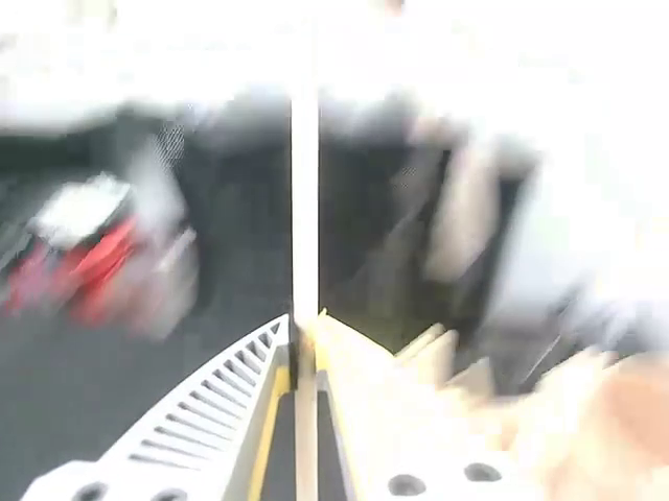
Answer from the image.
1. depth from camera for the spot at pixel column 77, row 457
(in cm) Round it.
Roughly 40 cm from the viewpoint.
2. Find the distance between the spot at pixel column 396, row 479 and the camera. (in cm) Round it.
It's about 7 cm away.
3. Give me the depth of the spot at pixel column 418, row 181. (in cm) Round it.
62 cm.
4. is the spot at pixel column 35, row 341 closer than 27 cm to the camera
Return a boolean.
False
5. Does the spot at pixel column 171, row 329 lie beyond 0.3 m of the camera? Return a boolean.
True
